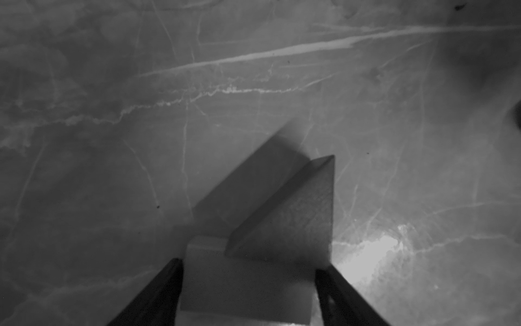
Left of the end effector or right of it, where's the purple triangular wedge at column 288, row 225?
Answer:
Right
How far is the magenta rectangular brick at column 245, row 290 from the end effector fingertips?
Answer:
Roughly 1.4 centimeters
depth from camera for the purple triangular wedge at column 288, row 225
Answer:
Roughly 7.8 centimeters
